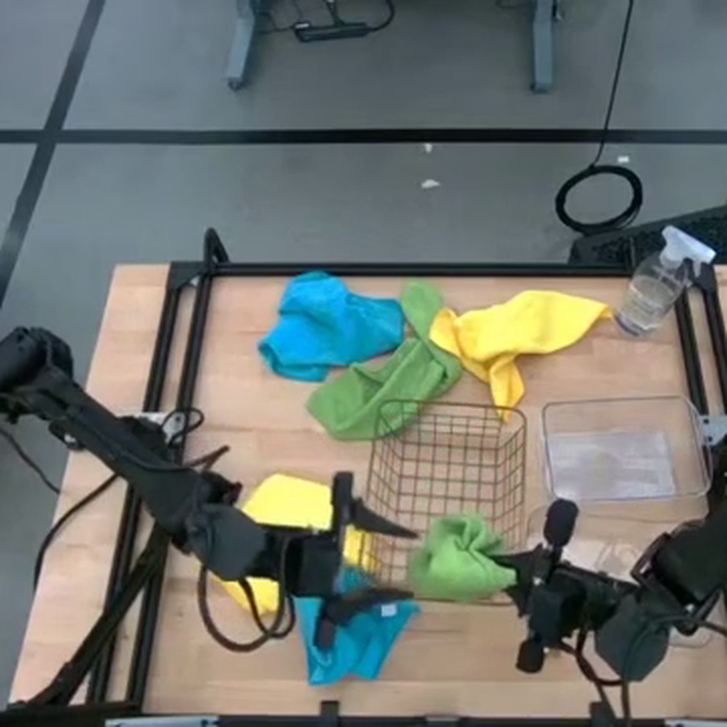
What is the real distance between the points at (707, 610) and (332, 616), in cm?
37.6
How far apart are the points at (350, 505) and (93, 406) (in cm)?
27.9
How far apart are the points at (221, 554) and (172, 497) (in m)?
0.117
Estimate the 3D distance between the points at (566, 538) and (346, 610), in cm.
24.1
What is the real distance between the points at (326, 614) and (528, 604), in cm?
22.1
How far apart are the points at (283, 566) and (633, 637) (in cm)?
34.2
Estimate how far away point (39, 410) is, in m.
0.635
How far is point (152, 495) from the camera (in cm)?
65.5
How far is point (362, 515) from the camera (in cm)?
65.9
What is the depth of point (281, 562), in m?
0.650
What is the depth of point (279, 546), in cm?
65.1
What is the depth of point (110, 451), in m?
0.651
